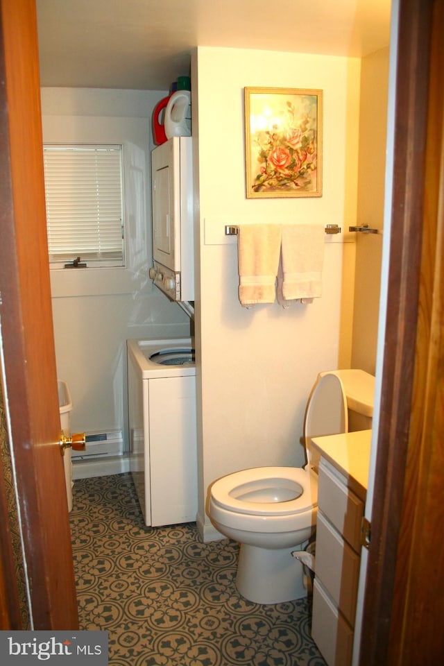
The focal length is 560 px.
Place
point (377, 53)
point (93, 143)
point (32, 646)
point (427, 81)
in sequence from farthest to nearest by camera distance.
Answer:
point (93, 143), point (377, 53), point (32, 646), point (427, 81)

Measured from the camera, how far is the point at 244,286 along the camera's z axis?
8.21ft

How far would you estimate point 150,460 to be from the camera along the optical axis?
279 centimetres

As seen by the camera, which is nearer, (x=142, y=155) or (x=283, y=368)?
(x=283, y=368)

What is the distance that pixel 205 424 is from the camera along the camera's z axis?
2707mm

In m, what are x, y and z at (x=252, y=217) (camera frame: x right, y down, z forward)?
(0.14, -0.53, 2.58)

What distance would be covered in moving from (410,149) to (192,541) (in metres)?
2.35

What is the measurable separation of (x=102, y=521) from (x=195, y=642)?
40.0 inches

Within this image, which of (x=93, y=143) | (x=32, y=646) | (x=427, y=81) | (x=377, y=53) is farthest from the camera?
(x=93, y=143)

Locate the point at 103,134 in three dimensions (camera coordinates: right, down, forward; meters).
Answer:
(-0.69, -1.14, 3.25)

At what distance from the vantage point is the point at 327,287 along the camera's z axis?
2.79 metres

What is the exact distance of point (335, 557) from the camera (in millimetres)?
1800

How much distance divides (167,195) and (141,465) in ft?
4.50

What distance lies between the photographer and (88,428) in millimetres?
3516

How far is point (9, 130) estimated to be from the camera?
892mm

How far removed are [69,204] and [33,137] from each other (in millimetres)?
2298

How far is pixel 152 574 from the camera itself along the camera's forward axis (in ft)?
8.28

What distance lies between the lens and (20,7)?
38.6 inches

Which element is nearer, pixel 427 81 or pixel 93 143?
pixel 427 81

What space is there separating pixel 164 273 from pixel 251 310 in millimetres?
580

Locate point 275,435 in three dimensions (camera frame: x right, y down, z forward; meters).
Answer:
(0.27, 0.51, 2.82)

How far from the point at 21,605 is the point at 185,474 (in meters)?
1.84
